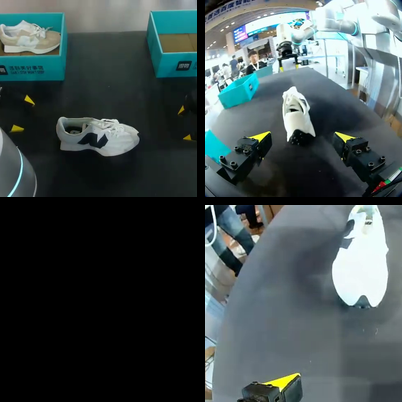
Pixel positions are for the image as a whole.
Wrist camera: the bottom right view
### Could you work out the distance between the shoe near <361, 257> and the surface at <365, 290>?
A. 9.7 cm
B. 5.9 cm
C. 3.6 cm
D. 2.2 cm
B.

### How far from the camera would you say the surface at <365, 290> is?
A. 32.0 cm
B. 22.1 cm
B.

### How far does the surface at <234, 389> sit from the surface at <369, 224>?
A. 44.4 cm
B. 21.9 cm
A.

